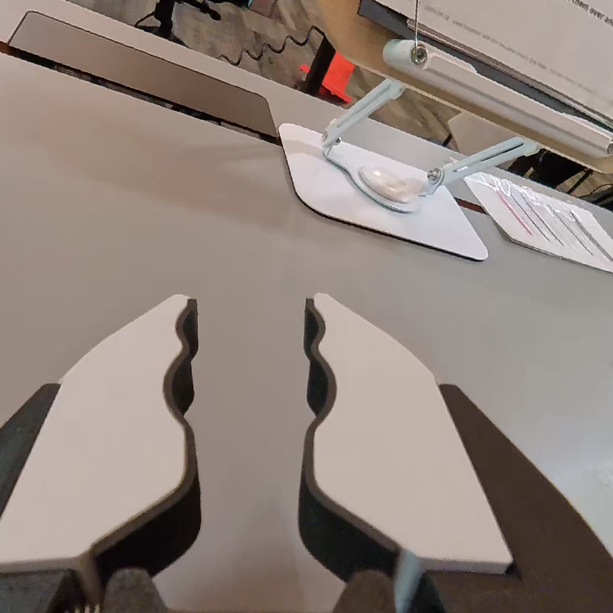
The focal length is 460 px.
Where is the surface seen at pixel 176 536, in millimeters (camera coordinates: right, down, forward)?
(-21, 37, 69)

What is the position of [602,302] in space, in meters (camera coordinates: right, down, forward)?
(0.334, 0.002, 0.576)

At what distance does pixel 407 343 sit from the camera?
0.346m

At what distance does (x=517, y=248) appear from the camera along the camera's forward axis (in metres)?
0.577

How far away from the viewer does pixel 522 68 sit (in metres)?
0.364

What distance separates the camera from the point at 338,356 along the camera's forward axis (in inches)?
4.02

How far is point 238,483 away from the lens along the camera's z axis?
208mm

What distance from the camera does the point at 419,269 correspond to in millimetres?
436

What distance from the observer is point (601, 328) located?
521 mm

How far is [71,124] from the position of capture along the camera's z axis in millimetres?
347

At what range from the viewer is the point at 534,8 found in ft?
1.156

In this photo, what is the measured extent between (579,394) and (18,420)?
0.429 m

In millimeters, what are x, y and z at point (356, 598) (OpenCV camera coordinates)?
(6, 37, 56)
